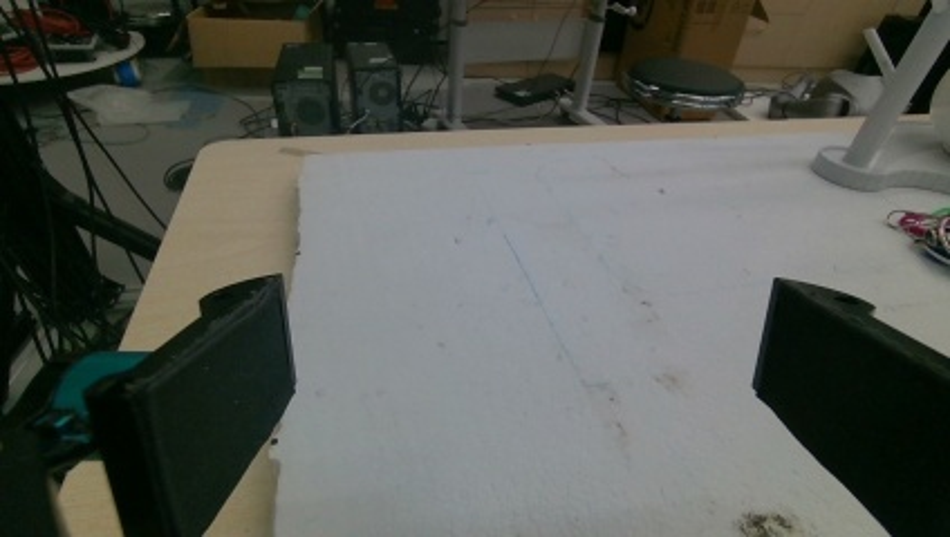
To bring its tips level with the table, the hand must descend 11.0 cm.
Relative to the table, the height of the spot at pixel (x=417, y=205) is 0.0 cm.
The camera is 18.6 cm above the table.
